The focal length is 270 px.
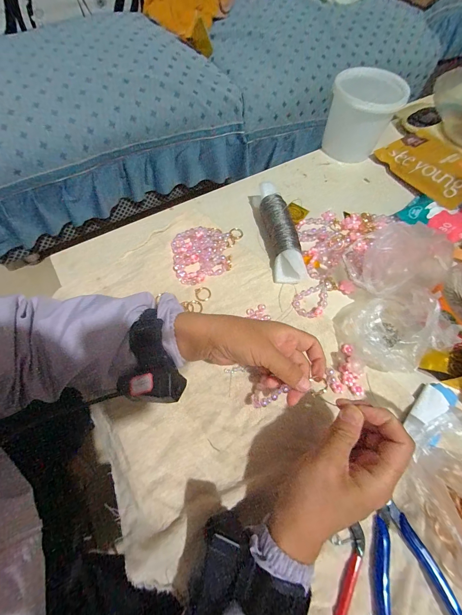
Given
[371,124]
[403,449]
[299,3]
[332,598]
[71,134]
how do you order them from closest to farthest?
[403,449]
[332,598]
[371,124]
[71,134]
[299,3]

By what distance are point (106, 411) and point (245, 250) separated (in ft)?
0.993

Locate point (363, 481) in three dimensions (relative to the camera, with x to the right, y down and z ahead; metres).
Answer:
(0.105, 0.138, 0.213)

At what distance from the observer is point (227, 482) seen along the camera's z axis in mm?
292

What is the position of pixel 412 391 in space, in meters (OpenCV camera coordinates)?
(0.233, 0.108, 0.343)

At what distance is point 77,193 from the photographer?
0.827 meters

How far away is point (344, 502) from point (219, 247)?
0.345m

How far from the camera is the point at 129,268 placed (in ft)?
1.336

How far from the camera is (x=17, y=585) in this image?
0.518 ft

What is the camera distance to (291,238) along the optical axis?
0.401 meters

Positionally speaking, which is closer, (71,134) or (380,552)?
(380,552)

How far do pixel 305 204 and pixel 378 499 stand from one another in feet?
1.442

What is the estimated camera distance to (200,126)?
0.864 meters

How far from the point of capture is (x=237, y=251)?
435mm

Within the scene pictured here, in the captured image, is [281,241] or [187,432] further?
[281,241]

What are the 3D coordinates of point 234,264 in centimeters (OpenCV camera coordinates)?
(0.5, -6.8, 42.2)

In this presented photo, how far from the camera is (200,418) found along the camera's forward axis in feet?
1.054

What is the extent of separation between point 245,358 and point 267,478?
0.453 feet

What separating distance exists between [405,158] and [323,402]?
0.512 metres

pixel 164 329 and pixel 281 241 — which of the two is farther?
pixel 281 241

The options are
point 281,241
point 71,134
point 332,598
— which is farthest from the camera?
point 71,134

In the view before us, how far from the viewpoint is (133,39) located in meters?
0.832

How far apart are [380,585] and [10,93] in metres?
1.177
